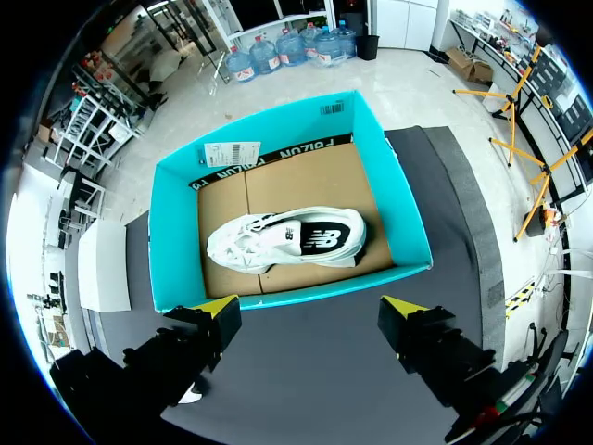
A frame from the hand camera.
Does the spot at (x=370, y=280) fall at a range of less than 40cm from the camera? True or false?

true

